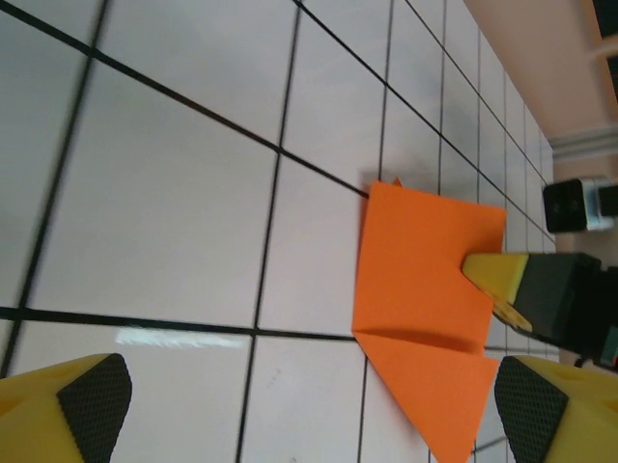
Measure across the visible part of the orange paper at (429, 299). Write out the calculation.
True size ≈ 16.6 cm
Edges: (418, 429), (438, 196)
Apparent size = sqrt((438 - 418)^2 + (429 - 196)^2) = 234 px
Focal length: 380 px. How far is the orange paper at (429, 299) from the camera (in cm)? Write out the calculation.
Distance = focal length * true size / apparent size = 380 * 16.6 / 234 = 27.0 cm
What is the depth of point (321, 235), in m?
0.236
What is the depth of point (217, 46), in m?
0.190
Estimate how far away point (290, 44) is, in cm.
22.8
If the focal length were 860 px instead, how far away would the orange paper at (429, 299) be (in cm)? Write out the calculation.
Distance = focal length * true size / apparent size = 860 * 16.6 / 234 = 61.0 cm
